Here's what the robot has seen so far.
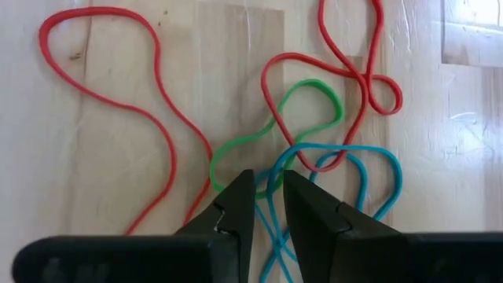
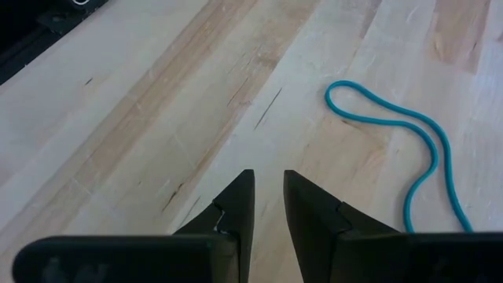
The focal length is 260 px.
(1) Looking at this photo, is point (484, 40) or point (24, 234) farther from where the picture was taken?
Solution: point (484, 40)
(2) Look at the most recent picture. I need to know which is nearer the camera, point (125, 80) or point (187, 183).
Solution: point (187, 183)
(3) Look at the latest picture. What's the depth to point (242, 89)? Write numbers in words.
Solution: seventeen centimetres
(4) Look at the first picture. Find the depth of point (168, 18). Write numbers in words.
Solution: twelve centimetres
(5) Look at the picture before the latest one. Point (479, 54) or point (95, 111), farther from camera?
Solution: point (479, 54)
